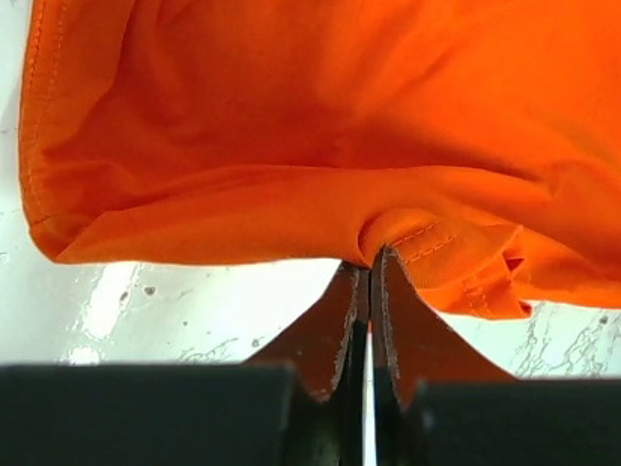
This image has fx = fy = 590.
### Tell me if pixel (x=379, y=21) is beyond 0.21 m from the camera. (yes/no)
Yes.

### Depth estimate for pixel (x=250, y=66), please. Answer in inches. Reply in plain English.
From where the picture was taken, pixel (x=250, y=66) is about 10.8 in away.

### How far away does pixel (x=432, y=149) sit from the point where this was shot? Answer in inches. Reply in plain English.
Pixel (x=432, y=149) has a depth from the camera of 13.2 in.

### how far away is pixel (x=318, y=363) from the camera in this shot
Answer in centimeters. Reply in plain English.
In this image, the depth of pixel (x=318, y=363) is roughly 8.1 cm.

